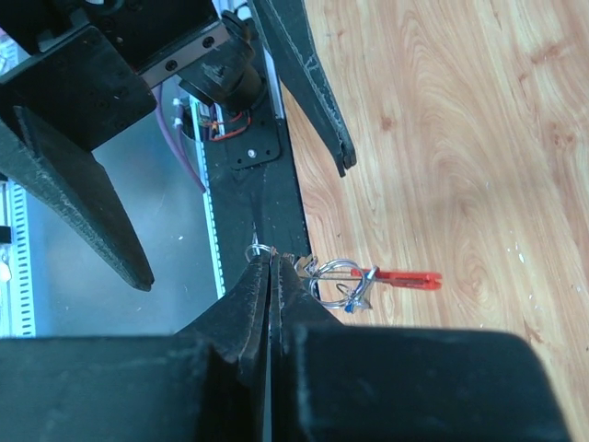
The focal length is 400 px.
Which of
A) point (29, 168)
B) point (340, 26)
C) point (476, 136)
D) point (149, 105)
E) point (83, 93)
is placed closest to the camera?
point (29, 168)

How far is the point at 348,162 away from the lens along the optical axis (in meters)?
0.147

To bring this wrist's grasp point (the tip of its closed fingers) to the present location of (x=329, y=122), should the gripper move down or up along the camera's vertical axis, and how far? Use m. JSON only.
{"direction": "up", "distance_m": 0.051}

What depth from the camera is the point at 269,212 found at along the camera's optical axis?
49.2 centimetres

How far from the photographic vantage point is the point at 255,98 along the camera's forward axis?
0.490m

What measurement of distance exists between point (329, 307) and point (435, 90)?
0.873 ft

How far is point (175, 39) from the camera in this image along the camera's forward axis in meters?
0.173

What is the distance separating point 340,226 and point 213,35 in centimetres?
31.8

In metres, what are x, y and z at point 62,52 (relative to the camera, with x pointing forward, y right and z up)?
(0.138, -0.085, 0.062)

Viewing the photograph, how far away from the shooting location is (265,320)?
90mm

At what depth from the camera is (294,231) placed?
480mm

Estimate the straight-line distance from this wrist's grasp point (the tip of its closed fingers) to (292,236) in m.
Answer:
0.332

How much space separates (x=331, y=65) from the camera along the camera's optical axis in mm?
487

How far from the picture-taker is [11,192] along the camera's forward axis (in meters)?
0.647

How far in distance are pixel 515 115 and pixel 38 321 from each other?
2.346 ft

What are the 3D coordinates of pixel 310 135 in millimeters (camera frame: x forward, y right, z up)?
(487, 19, 105)

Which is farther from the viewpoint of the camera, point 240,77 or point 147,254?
point 147,254

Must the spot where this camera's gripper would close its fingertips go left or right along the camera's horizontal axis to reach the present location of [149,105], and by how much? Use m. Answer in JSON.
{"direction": "left", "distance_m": 0.050}

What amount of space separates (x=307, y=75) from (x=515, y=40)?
39.8cm

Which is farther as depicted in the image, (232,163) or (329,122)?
(232,163)

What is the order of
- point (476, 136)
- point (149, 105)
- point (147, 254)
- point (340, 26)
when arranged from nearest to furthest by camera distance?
1. point (149, 105)
2. point (476, 136)
3. point (340, 26)
4. point (147, 254)

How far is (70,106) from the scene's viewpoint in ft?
0.507

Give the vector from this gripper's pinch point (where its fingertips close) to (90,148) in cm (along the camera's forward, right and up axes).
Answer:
(2.5, -7.7, 5.0)

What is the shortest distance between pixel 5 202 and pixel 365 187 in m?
0.612

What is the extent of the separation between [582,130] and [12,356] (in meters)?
0.488

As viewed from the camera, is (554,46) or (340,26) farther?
(340,26)

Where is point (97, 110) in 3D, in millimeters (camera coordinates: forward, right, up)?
(162, -84, 47)
